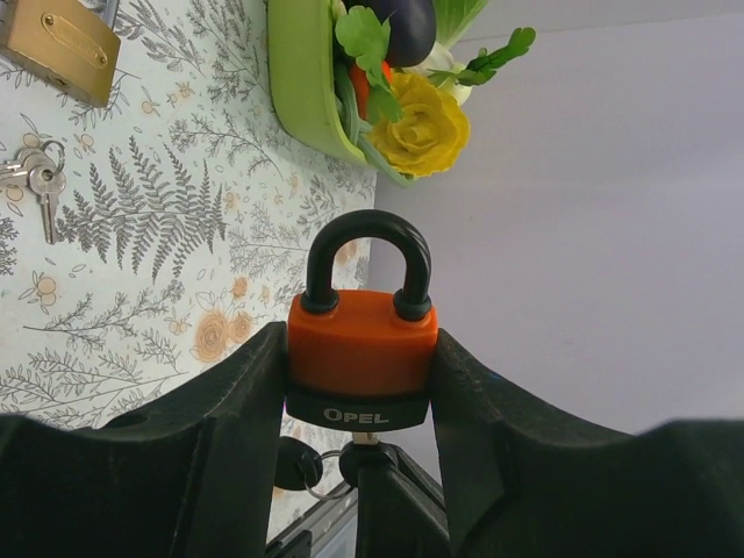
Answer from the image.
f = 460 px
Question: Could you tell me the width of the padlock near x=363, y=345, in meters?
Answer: 0.042 meters

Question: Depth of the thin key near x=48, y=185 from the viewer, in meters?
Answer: 0.251 meters

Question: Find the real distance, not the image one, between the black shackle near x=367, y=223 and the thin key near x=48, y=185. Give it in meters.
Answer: 0.229 meters

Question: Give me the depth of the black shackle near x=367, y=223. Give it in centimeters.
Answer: 11.1 centimeters

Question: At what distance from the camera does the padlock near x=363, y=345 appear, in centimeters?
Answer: 12.5 centimeters

